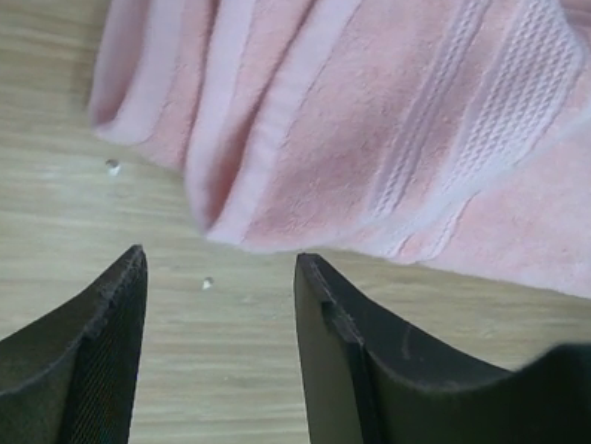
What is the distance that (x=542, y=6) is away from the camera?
0.796 feet

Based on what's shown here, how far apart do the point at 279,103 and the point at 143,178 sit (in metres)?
0.07

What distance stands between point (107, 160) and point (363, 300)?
0.17 metres

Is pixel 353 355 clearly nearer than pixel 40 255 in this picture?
Yes

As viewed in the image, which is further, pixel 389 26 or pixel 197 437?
pixel 197 437

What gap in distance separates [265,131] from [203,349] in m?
0.13

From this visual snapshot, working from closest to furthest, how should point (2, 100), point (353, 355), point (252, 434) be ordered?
point (353, 355)
point (2, 100)
point (252, 434)

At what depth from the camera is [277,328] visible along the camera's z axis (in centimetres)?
31.6

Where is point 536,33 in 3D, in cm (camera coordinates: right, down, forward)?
(9.8, -7.7, 24.5)

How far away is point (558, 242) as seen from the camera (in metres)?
0.34

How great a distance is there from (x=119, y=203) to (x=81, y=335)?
17.3 centimetres

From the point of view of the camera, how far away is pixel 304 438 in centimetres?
35.8

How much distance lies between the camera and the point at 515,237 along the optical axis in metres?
0.32

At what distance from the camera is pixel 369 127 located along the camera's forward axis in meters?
0.26

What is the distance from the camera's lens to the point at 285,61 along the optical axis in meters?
0.23

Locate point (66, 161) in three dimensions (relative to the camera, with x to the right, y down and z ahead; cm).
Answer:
(-9.6, -2.5, 23.6)

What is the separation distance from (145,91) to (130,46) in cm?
2.4

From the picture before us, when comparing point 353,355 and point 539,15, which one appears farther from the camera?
point 539,15

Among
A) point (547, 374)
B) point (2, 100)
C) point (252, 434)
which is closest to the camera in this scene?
point (547, 374)

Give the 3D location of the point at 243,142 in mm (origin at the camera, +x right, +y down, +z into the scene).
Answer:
(-22, -33, 239)

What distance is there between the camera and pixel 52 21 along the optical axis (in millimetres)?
213

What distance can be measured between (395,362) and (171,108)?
6.46 inches

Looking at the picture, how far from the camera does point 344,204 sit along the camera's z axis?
248 mm
